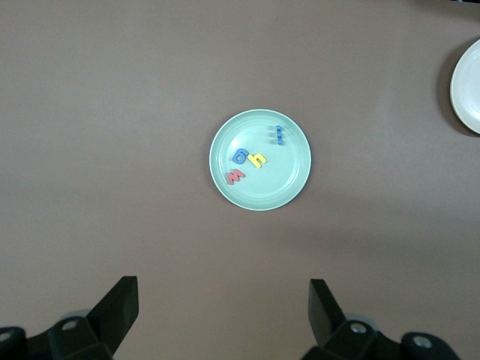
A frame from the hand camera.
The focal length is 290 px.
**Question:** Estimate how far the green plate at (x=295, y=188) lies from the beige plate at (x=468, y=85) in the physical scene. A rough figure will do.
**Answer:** approx. 394 mm

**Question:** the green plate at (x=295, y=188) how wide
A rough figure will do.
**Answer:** approx. 201 mm

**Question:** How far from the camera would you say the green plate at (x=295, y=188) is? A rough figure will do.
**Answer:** approx. 582 mm

